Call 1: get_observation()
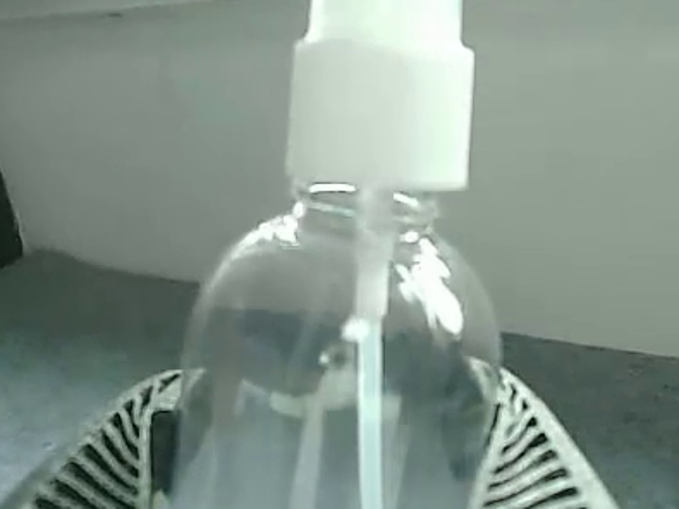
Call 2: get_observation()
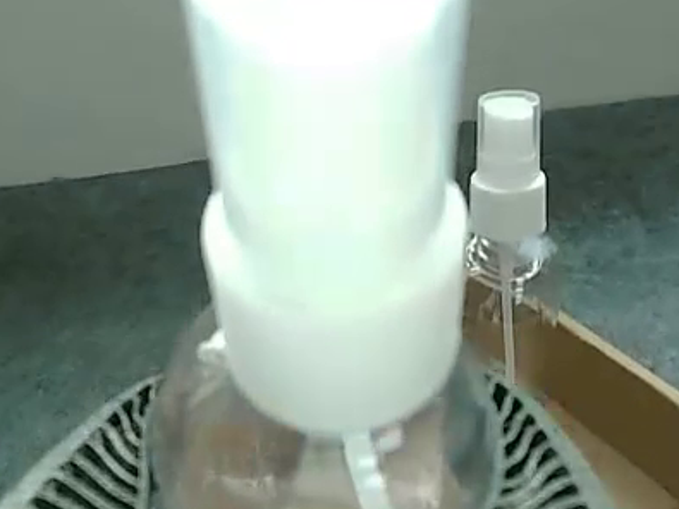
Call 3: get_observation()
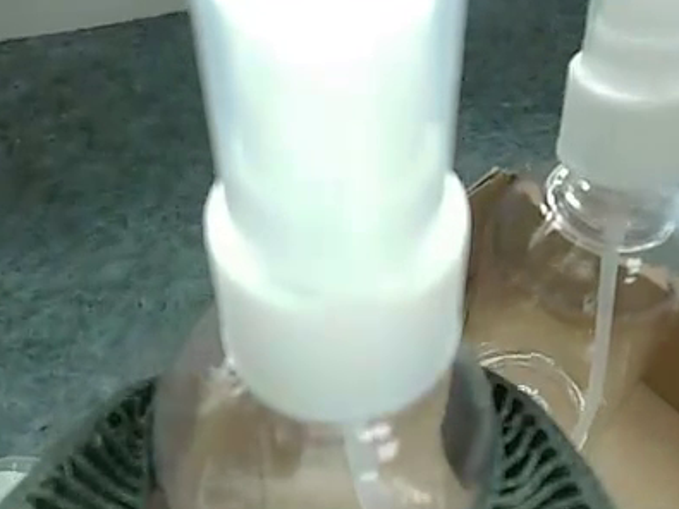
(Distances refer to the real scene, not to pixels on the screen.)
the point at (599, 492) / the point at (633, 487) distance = 13.0 centimetres
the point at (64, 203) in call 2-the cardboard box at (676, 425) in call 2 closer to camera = the cardboard box at (676, 425) in call 2
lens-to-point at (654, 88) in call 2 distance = 50.1 centimetres
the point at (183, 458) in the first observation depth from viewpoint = 11.1 centimetres
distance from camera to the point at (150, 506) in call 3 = 9.6 centimetres
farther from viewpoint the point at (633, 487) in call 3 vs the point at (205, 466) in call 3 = the point at (633, 487) in call 3
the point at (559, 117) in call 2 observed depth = 48.8 centimetres
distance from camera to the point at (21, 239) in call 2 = 40.2 centimetres
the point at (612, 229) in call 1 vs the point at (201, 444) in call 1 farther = the point at (612, 229) in call 1
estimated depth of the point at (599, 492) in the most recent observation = 9.7 centimetres
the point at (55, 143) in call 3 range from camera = 29.0 centimetres
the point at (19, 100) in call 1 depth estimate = 69.8 centimetres
